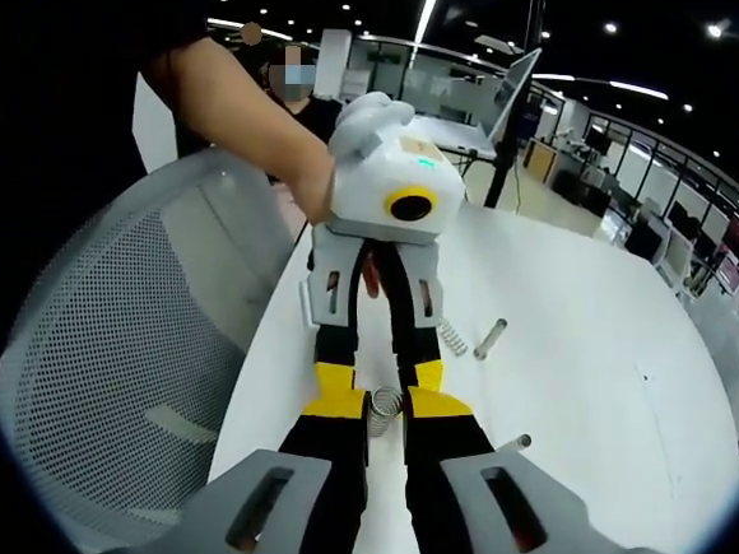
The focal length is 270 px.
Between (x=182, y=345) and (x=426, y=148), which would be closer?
(x=426, y=148)

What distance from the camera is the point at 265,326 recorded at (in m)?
0.268

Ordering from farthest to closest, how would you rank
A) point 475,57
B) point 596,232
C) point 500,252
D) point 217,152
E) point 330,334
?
point 475,57 → point 596,232 → point 500,252 → point 217,152 → point 330,334

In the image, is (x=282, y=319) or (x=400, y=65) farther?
(x=400, y=65)

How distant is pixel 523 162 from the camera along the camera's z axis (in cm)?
439.1

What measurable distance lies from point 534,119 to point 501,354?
6.109m

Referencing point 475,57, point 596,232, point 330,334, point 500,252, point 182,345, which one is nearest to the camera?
point 330,334

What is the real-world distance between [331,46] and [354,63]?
0.662 meters

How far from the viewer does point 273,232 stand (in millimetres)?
346

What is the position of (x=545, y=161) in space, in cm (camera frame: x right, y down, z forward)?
(314.4, -207.3, 375.6)

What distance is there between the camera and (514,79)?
38.7cm

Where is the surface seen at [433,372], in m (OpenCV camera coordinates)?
(0.040, 0.061, 0.160)

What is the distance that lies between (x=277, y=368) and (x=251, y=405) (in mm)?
46

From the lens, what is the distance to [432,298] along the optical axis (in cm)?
17.7

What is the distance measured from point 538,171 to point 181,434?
5416mm

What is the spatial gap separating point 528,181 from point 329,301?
4790 millimetres

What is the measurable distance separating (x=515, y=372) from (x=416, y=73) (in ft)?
18.988

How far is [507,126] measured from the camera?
1.755ft

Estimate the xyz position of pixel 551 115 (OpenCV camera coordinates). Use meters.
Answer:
(3.826, -3.434, 3.991)

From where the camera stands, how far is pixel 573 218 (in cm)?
296.8

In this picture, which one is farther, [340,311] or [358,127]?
[340,311]

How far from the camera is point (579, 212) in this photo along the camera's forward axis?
10.812ft

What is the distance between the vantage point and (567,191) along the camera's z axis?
3612 mm
